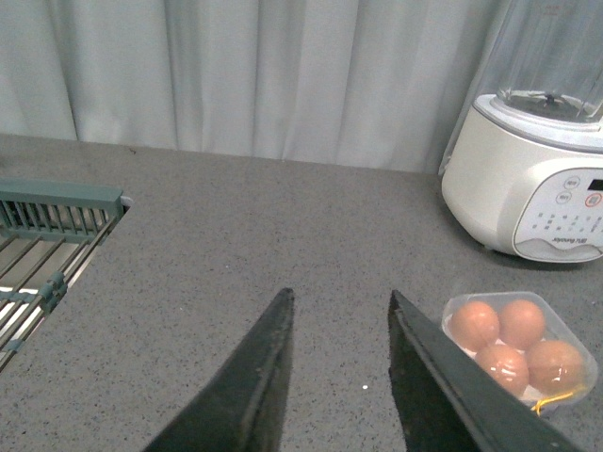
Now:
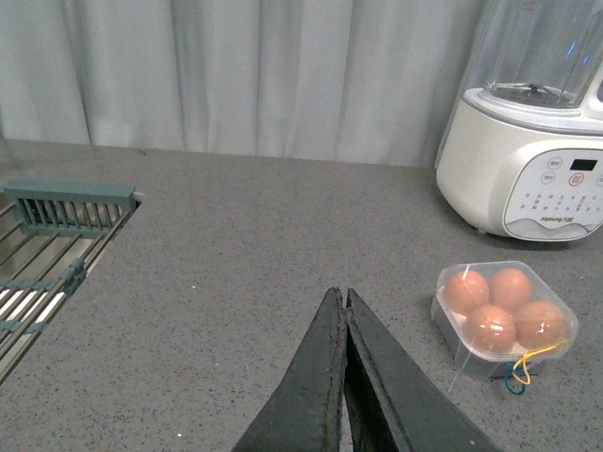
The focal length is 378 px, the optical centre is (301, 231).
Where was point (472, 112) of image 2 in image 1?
[484, 122]
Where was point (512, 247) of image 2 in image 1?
[519, 266]
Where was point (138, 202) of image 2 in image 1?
[126, 207]
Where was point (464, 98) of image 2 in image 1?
[476, 106]
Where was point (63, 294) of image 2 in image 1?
[41, 310]
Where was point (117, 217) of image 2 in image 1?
[103, 222]
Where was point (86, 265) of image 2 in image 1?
[67, 277]
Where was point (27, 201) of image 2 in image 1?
[7, 203]
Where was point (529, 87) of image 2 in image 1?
[545, 96]
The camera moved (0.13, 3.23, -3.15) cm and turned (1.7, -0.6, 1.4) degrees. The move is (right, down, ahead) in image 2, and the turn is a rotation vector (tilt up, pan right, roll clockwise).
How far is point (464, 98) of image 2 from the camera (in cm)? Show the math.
In image 1: (476, 106)
Lens distortion: small
Without the rotation = (476, 106) rotated by (-1.7, 0.6, -1.4) degrees = (476, 114)
Parallax in y = 114 - 98 = 16 px
Pixels from centre = 114 - 231 = -117 px
Depth = (focal length * move down - pixels from centre * move ahead) / parallax = (378 * 3.23 - (-117) * (-3.15)) / 16 = (1220.94 - 368.55) / 16 = 852.39 / 16 = 53.3 cm
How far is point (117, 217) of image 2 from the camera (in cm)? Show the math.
In image 1: (103, 222)
Lens distortion: small
Without the rotation = (103, 222) rotated by (-1.7, 0.6, -1.4) degrees = (108, 238)
Parallax in y = 238 - 217 = 21 px
Pixels from centre = 238 - 231 = 7 px
Depth = (focal length * move down - pixels from centre * move ahead) / parallax = (378 * 3.23 - 7 * (-3.15)) / 21 = (1220.94 - (-22.05)) / 21 = 1242.99 / 21 = 59.2 cm
